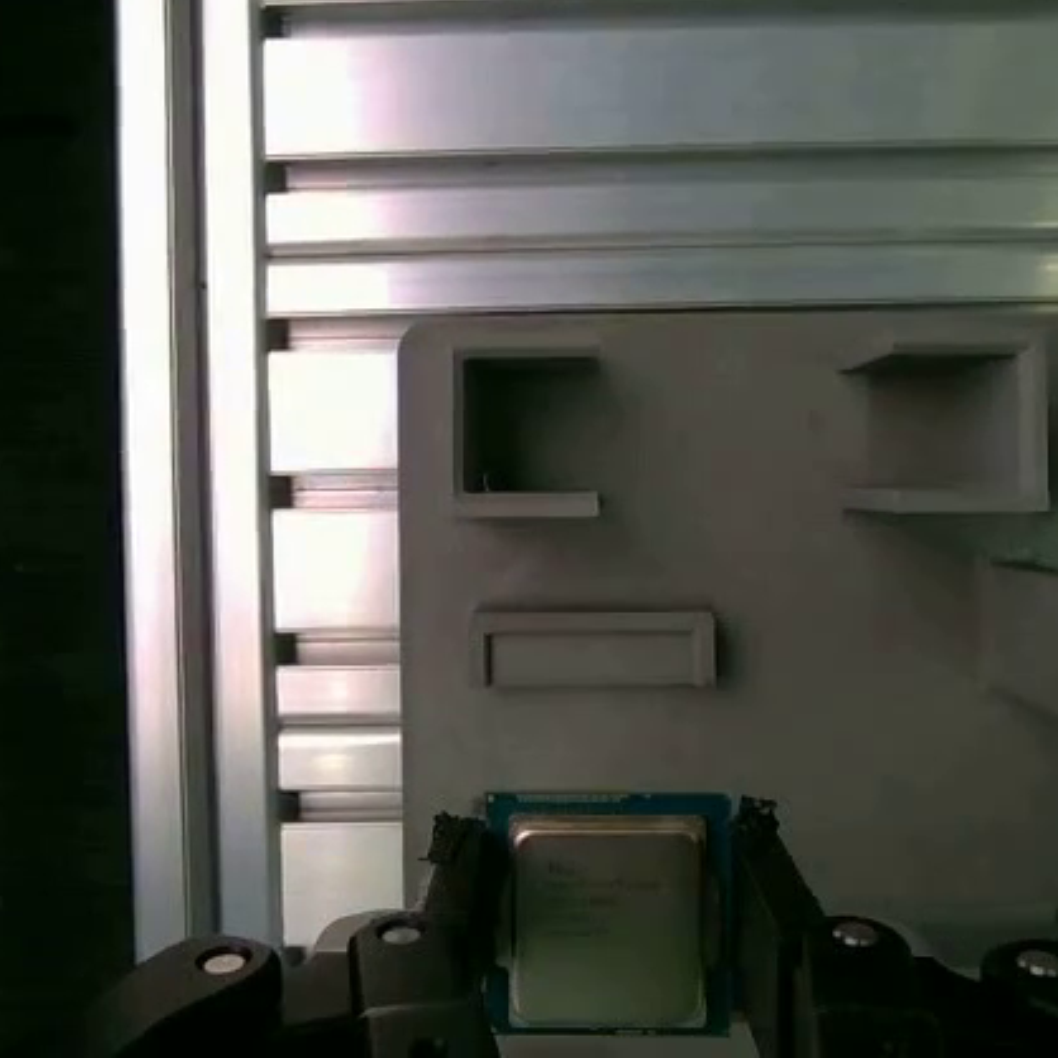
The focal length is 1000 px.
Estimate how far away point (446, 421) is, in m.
0.208
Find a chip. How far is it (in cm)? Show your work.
Pixel: (618, 879)
Edges: (504, 913), (722, 913)
Apparent span = 722 − 504 = 218 px
True span ≈ 3.2 cm
Depth = focal length × true span ÷ apparent span = 1000 × 3.2 ÷ 218 = 14.7 cm
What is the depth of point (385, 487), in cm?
25.6
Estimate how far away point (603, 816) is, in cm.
14.9
